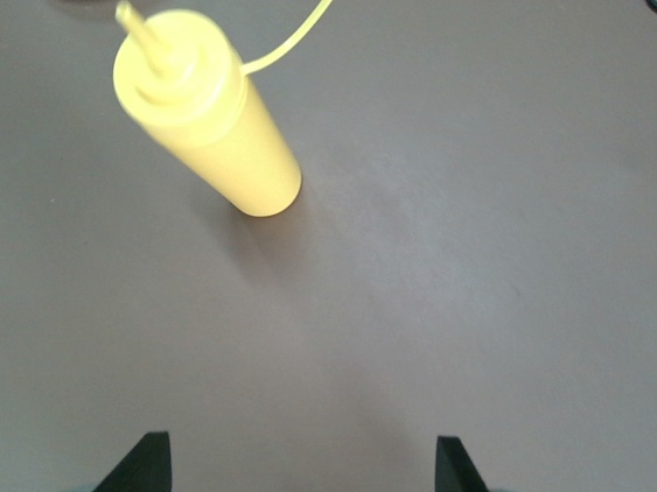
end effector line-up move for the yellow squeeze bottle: 6.0 cm to the left; 14.5 cm up.
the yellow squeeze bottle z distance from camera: 20.8 cm.
